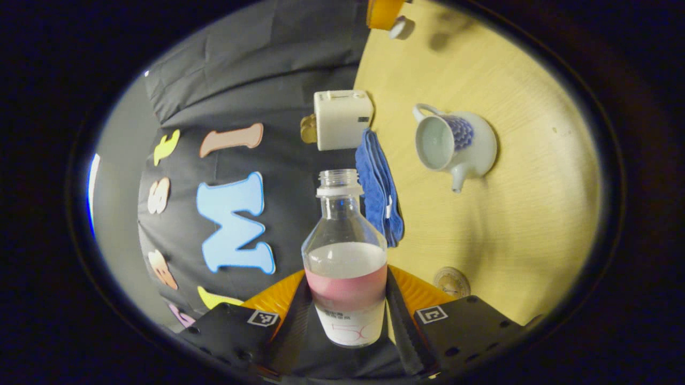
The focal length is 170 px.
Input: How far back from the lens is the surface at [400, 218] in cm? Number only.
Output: 38.9
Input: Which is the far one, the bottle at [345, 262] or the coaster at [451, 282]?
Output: coaster
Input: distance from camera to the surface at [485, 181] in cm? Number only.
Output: 15.5
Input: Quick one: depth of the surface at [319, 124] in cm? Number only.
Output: 45.3
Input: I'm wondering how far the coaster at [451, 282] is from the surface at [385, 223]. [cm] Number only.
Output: 24.9
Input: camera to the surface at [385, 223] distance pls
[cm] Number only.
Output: 43.4
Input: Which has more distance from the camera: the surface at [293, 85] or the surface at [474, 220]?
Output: surface at [293, 85]
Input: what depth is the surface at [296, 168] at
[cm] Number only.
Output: 60.6
